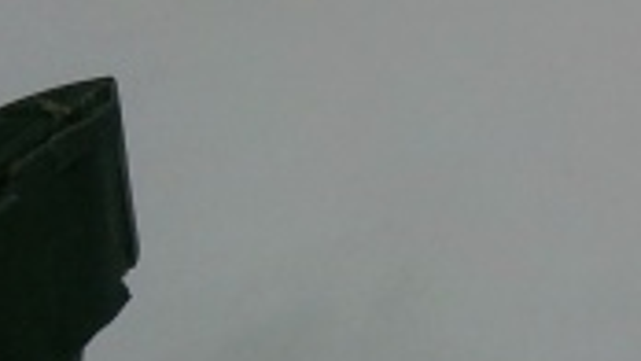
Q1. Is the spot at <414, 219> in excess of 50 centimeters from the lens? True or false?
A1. False.

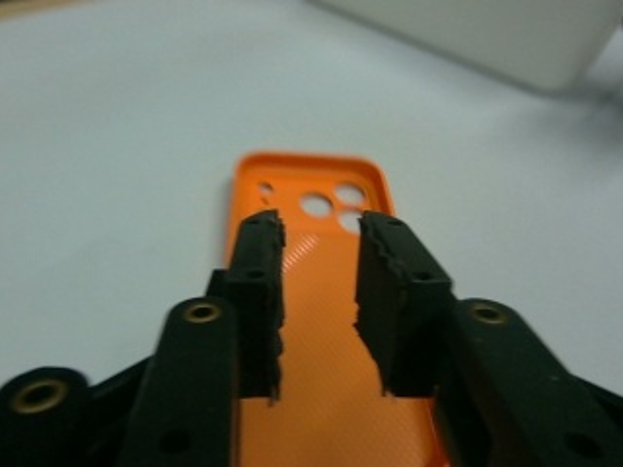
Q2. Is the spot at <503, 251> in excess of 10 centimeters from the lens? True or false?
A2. True.

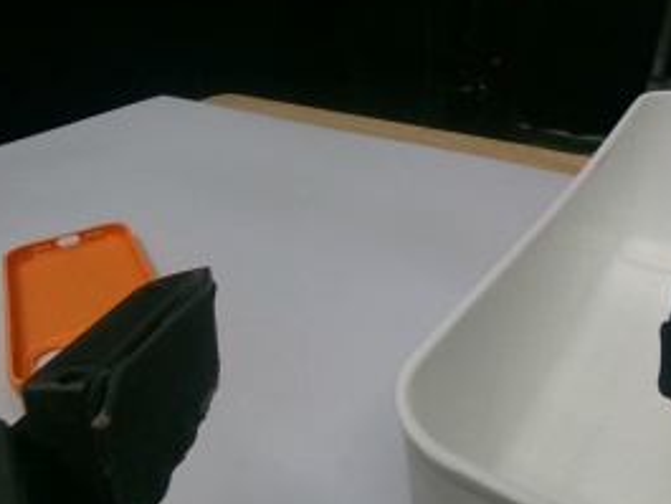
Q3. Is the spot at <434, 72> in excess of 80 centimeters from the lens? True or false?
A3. True.

